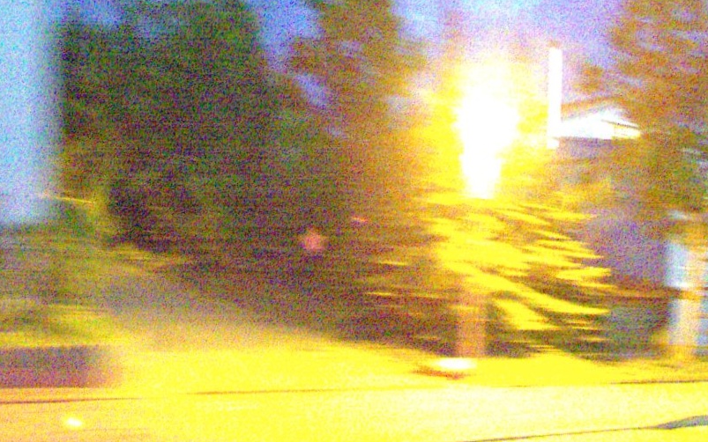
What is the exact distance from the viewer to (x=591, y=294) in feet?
60.4

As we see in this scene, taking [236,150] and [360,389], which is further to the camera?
[236,150]

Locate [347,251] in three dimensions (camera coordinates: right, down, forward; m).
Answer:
(-0.17, 0.65, 18.91)

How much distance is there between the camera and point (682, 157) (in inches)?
734

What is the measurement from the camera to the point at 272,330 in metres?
16.7

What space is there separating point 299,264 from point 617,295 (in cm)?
779

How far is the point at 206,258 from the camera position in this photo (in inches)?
889

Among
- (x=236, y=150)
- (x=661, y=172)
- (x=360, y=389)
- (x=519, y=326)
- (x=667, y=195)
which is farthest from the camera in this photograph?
(x=236, y=150)

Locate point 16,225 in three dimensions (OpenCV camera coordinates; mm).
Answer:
(-4379, 35, 10844)

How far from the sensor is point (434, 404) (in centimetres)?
1194

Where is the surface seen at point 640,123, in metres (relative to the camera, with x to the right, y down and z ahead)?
(5.34, -1.71, 17.80)

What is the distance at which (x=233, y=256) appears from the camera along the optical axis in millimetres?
22028

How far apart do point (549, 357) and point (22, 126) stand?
982 centimetres

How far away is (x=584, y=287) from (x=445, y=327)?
3.33m

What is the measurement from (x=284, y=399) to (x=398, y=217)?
7.73 meters

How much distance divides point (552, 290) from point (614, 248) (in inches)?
605

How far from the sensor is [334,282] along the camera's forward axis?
1814 cm

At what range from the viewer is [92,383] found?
10.3m

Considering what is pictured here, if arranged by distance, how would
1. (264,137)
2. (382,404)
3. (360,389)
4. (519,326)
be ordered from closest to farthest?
(382,404)
(360,389)
(519,326)
(264,137)

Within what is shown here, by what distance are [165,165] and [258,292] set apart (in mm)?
5443

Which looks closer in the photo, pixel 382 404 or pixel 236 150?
pixel 382 404

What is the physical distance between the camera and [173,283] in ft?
74.0

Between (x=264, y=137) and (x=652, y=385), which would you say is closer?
(x=652, y=385)
